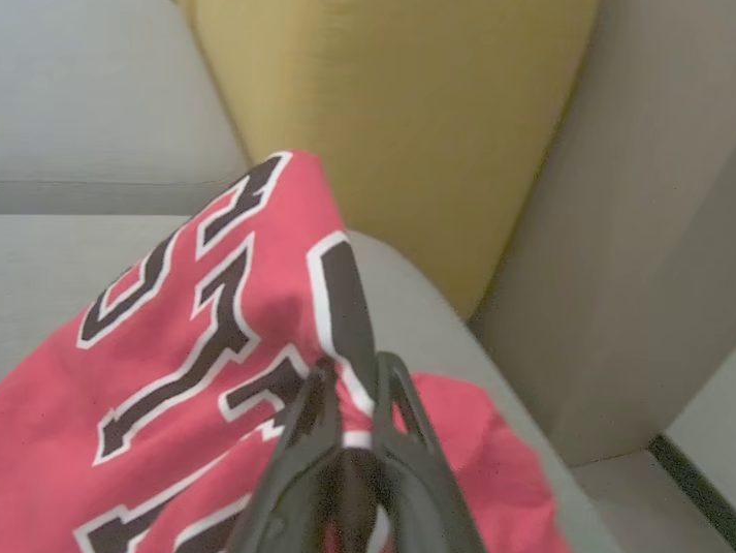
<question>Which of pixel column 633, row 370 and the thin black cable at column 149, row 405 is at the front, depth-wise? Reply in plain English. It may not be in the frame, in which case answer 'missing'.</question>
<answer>missing</answer>
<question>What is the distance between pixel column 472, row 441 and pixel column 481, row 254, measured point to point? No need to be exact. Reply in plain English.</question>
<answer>That's roughly 47 cm.</answer>
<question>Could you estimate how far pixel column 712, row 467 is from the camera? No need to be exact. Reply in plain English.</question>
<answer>About 71 cm from the camera.</answer>
